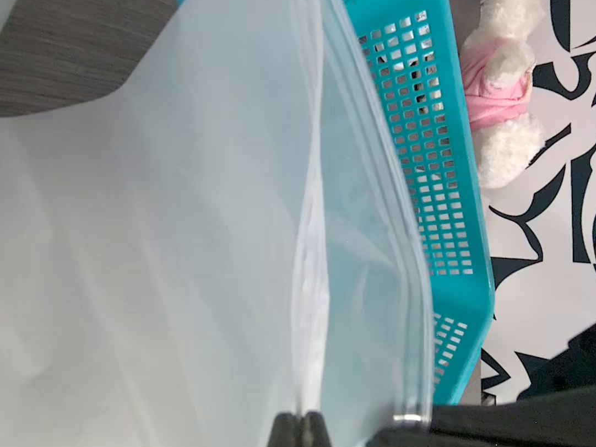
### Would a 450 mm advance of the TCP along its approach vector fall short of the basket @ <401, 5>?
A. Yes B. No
B. No

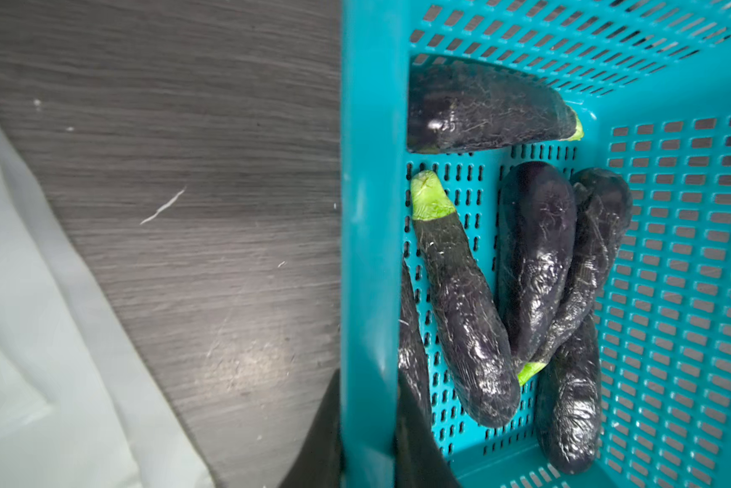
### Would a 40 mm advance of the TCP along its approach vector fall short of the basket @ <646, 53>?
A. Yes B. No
A. Yes

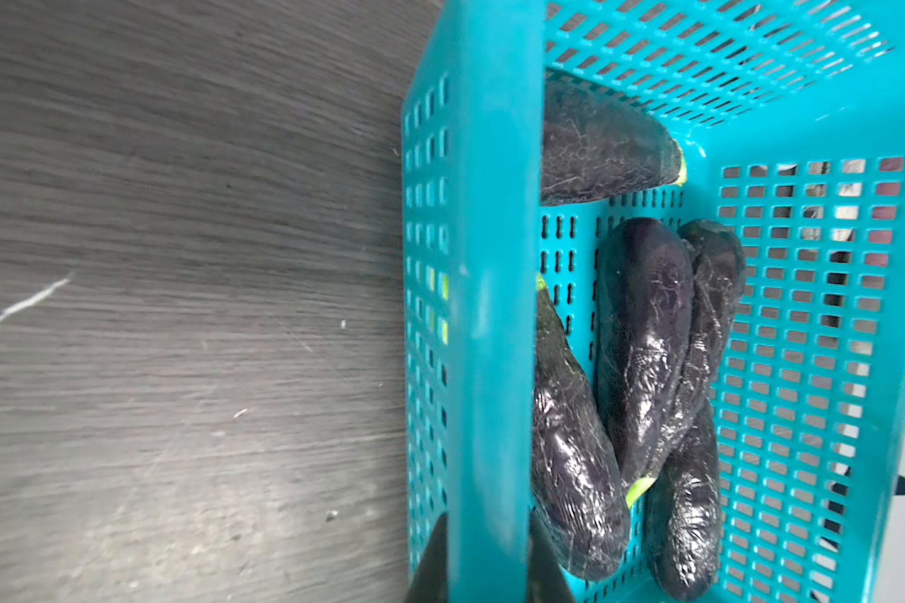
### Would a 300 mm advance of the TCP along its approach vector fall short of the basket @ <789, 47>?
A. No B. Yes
A. No

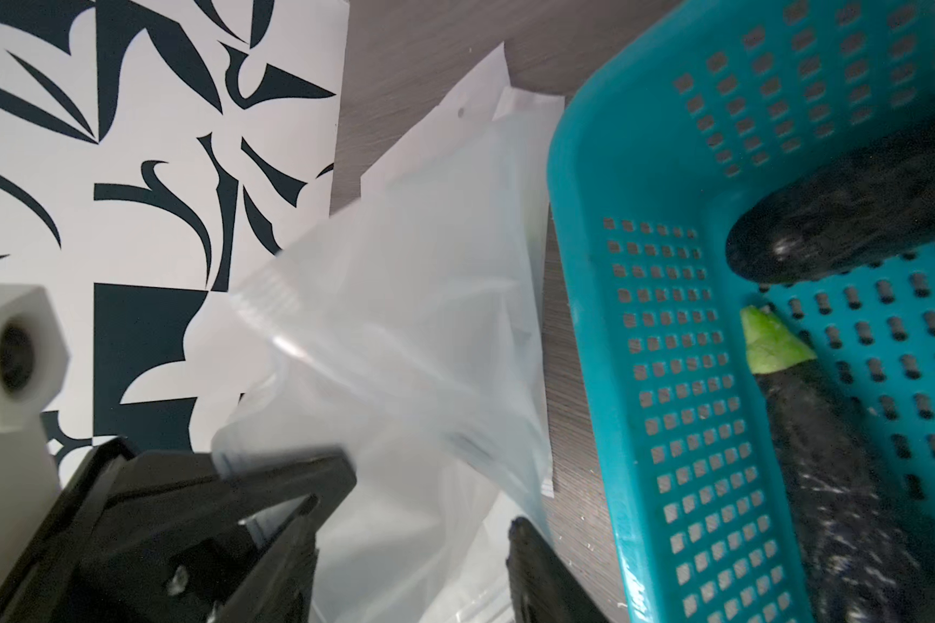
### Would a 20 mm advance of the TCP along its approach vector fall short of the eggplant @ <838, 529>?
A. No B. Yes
B. Yes

